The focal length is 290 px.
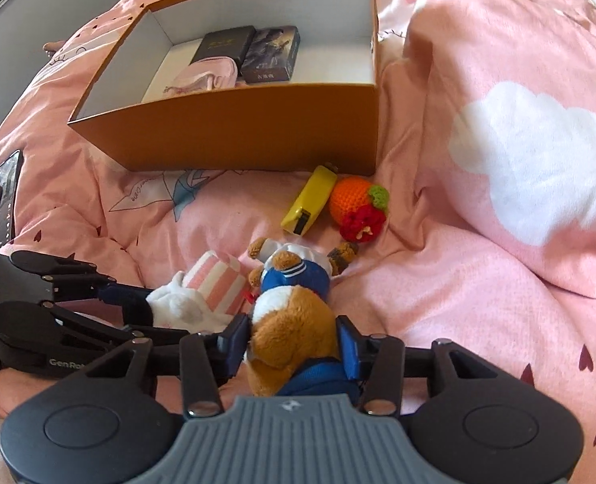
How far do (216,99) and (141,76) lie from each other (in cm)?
22.8

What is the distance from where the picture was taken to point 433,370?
0.073m

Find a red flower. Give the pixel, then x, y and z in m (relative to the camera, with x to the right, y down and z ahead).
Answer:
[363, 223], at (0.049, -0.014, 0.220)

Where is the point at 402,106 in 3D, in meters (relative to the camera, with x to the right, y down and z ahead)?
(0.104, -0.135, 0.264)

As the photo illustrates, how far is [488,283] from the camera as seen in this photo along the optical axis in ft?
0.517

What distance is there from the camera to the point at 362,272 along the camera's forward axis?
0.230 meters

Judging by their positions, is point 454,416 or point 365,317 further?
point 365,317

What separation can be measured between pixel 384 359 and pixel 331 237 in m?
0.174

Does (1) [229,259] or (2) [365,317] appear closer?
(2) [365,317]

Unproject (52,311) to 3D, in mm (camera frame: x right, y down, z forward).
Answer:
(-146, 40, 130)

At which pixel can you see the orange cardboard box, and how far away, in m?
(238, 133), 0.232 m

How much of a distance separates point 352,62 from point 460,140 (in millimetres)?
198

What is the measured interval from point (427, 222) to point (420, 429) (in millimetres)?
206

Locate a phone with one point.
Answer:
(8, 193)

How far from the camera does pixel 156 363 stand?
8.2 cm

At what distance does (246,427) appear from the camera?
48 mm

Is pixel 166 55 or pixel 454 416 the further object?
pixel 166 55

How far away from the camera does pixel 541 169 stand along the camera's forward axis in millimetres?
137

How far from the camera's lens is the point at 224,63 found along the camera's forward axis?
0.925ft

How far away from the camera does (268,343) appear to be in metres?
0.120
